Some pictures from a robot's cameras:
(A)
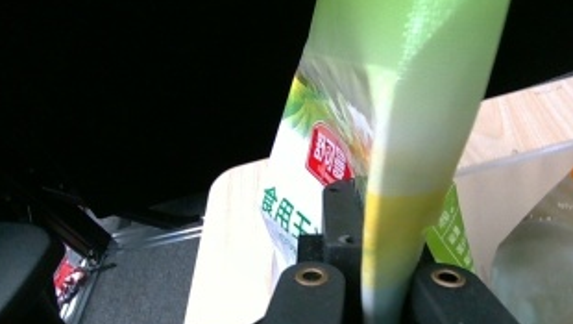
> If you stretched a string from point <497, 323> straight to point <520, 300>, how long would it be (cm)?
Around 12.8 cm.
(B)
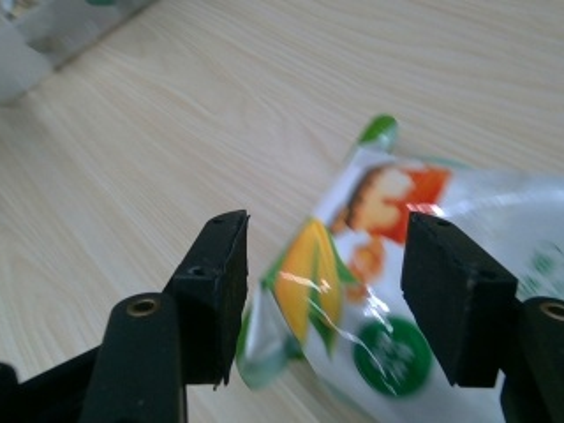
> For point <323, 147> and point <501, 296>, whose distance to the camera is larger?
Point <323, 147>.
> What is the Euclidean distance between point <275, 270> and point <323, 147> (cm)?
Around 11.2 cm.
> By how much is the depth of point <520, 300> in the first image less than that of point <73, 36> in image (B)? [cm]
17.7 cm.
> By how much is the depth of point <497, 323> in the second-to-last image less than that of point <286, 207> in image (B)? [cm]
16.4 cm.
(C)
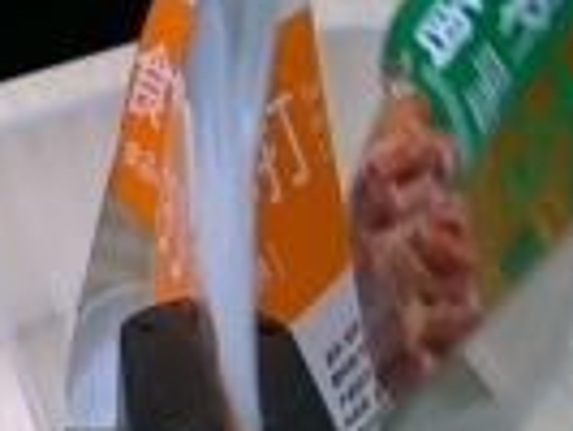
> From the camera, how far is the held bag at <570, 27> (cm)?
Around 25.5 cm.
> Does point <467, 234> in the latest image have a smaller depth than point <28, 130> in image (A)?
Yes.
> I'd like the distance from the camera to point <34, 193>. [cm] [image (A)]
Around 113.4 cm.
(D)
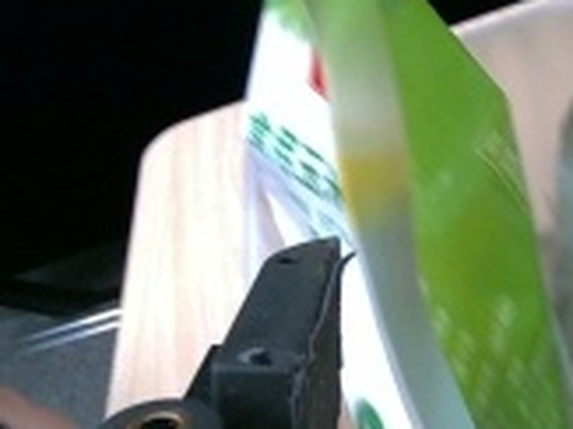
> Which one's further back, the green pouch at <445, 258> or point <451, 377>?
The green pouch at <445, 258>.
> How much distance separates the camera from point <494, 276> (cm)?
Around 18.1 cm.
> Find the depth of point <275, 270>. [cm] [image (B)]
Around 14.7 cm.
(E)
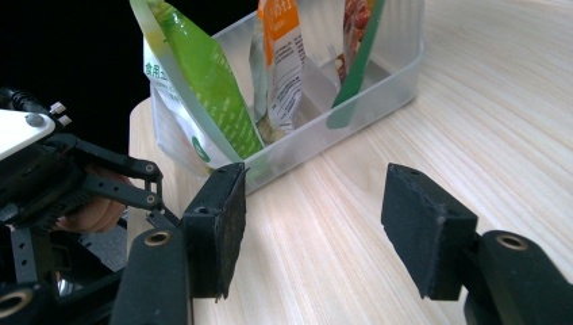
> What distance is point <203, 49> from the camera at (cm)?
Around 24.9 cm.
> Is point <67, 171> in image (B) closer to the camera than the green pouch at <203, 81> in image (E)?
No.
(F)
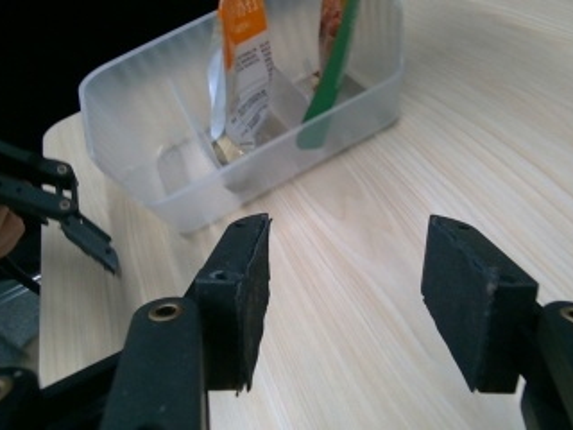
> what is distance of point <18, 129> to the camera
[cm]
Around 93.1 cm.
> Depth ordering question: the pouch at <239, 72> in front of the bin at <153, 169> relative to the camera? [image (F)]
Yes.
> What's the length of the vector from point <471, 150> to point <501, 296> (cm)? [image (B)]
Around 16.6 cm.
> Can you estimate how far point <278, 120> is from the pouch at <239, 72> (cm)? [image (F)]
Around 8.7 cm.
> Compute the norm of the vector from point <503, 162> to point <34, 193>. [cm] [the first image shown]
Around 124.3 cm.
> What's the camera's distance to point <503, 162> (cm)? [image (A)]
Around 17.1 cm.
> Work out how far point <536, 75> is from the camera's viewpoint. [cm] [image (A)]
Around 84.3 cm.
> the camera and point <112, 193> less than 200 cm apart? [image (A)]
Yes.
